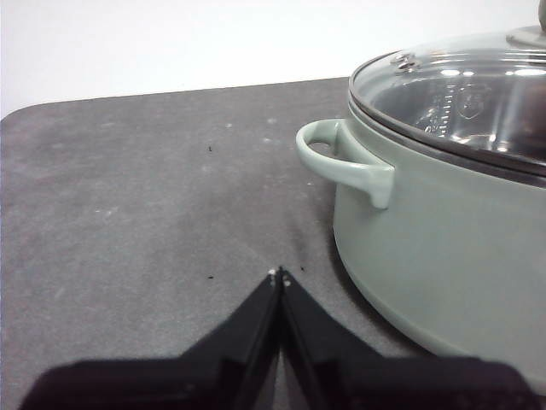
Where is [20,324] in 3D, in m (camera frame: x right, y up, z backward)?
(-0.184, -0.085, -0.277)

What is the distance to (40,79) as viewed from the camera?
2.299 feet

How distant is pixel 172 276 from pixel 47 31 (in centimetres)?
58.8

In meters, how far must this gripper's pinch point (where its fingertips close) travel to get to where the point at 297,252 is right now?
0.20

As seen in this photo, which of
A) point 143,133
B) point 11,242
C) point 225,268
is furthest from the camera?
point 143,133

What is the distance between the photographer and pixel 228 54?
73.7cm

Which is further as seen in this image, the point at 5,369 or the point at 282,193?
the point at 282,193

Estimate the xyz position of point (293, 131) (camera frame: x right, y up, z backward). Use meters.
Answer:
(0.020, 0.106, -0.555)

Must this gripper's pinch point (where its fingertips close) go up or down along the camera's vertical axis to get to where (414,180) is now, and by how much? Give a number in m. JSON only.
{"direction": "up", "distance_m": 0.039}

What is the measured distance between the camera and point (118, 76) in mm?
723

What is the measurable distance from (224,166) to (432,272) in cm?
32.5

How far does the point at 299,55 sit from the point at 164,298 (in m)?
0.61

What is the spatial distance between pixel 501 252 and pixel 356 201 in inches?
3.32

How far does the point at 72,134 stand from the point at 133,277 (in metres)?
0.37

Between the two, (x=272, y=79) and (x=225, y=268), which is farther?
(x=272, y=79)

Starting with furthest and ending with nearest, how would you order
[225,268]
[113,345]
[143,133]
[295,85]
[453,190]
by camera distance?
[295,85], [143,133], [225,268], [113,345], [453,190]

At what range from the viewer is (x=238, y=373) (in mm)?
67

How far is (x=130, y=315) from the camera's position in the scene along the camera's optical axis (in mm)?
281

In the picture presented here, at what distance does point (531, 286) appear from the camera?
0.16 meters

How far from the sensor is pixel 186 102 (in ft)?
2.27

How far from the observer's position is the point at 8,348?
26.0 centimetres

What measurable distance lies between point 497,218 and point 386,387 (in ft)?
0.43

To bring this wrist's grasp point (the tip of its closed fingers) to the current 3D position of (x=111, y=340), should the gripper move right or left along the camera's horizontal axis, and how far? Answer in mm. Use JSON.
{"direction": "left", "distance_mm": 113}

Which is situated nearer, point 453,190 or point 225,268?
point 453,190

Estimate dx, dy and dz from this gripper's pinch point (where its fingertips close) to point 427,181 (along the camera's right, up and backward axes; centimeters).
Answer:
(6.7, 3.8, -4.3)

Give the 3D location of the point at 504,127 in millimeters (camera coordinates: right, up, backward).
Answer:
(190, 66, -328)

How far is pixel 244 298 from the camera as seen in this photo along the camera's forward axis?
0.29 metres
